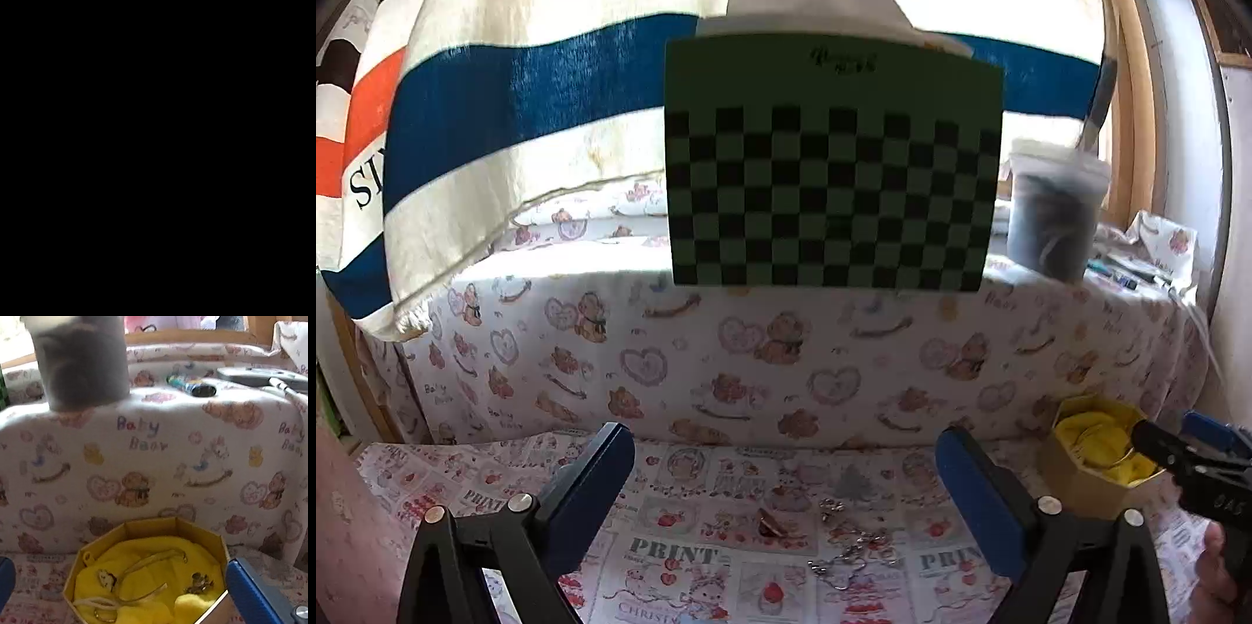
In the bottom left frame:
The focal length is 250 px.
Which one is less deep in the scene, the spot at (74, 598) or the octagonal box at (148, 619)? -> the octagonal box at (148, 619)
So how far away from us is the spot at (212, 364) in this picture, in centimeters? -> about 26.5 centimetres
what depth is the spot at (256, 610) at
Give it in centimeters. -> about 7.5 centimetres
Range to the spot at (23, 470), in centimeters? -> about 19.3 centimetres
